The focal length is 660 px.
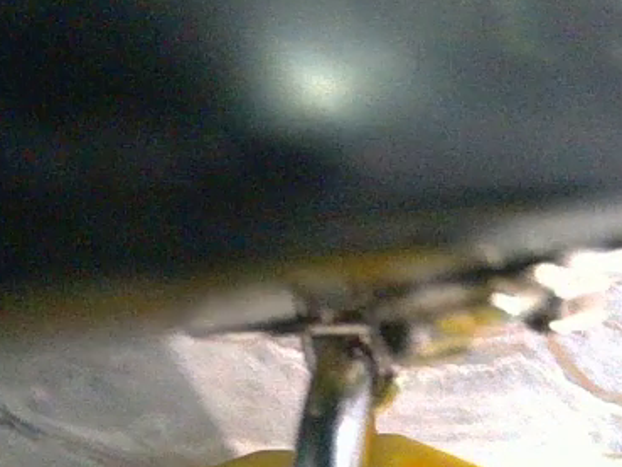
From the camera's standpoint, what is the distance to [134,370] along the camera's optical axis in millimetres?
96

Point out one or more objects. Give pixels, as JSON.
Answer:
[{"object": "padlock", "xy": [332, 408]}]

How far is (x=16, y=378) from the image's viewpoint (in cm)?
8.7

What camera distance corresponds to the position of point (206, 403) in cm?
10.0

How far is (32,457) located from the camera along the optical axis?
8.7 cm

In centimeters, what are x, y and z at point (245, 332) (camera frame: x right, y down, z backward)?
(-1.0, 1.6, -10.5)

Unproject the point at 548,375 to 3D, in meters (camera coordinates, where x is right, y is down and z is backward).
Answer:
(0.050, 0.030, -0.139)

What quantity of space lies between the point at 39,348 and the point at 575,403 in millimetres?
110

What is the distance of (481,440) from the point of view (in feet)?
0.41

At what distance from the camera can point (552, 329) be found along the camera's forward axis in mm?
143

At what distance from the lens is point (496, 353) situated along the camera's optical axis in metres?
0.13

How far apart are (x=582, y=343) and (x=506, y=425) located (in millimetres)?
31

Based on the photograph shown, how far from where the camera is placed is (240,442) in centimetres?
10.2
